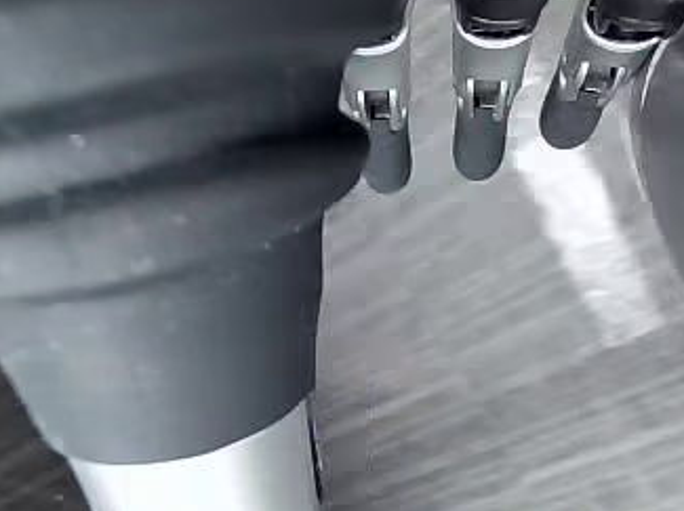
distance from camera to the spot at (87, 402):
2.5 inches
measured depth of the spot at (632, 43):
4.7 inches
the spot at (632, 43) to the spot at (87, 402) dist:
4.3 inches
